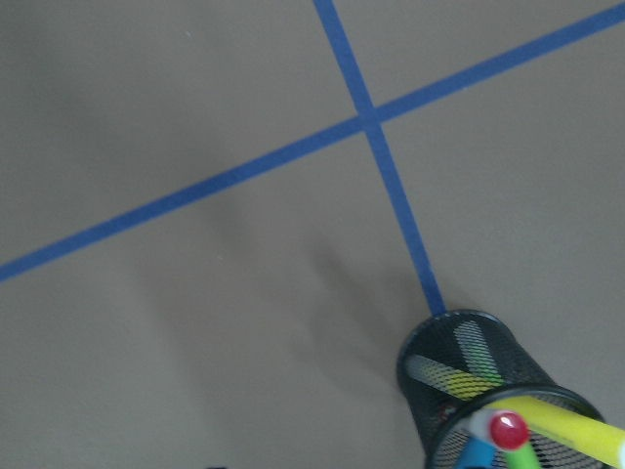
i need the depth for point column 154, row 141
Measure in inches. Reply in plain English.
Seen from the camera, point column 154, row 141 lies at a depth of 10.7 in.
How far is point column 397, row 451 from where the picture was taken? Measure in inches. Reply in plain English.
The estimated depth of point column 397, row 451 from the camera is 12.8 in.
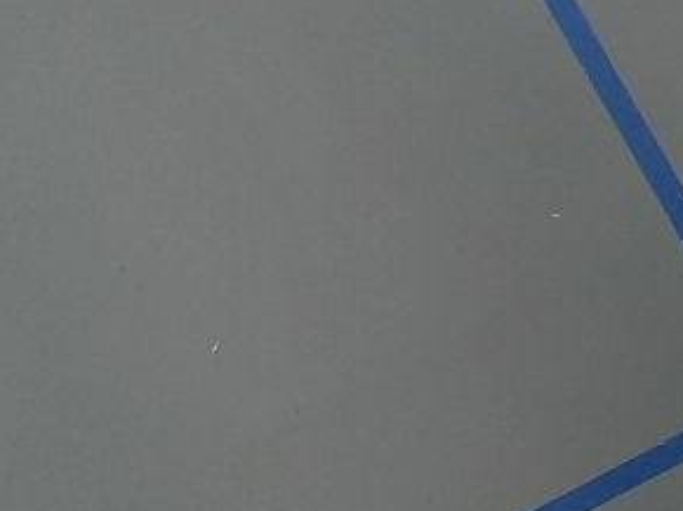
i need the depth for point column 622, row 260
Measure in inches. Reply in plain English.
Seen from the camera, point column 622, row 260 lies at a depth of 16.4 in.
How far is point column 462, row 196 from where the picture was taken? Measure in inches. Reply in plain English.
The estimated depth of point column 462, row 196 from the camera is 16.9 in.
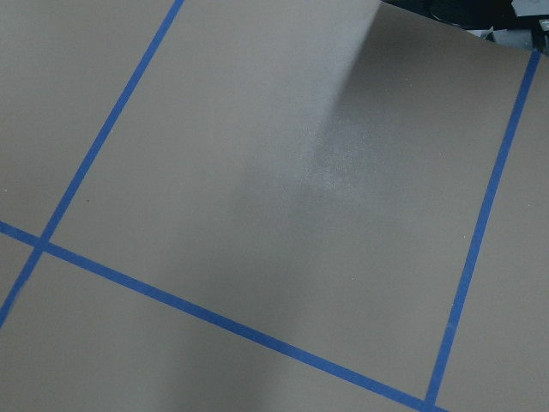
i need the depth for point column 545, row 74
Measure in inches. Reply in plain English.
Seen from the camera, point column 545, row 74 lies at a depth of 17.6 in.
How far is point column 196, row 117 from where the picture was taken? Measure in inches. Reply in plain English.
The estimated depth of point column 196, row 117 from the camera is 16.8 in.
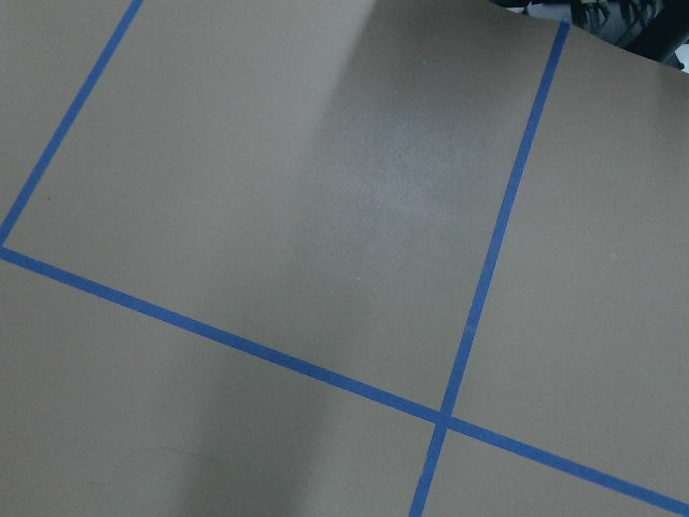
i need the depth for point column 282, row 456
Measure in inches. Reply in plain English.
Seen from the camera, point column 282, row 456 lies at a depth of 15.4 in.
How far is point column 195, row 85 from where the picture was taken? Measure in inches. Reply in plain English.
The estimated depth of point column 195, row 85 from the camera is 18.3 in.
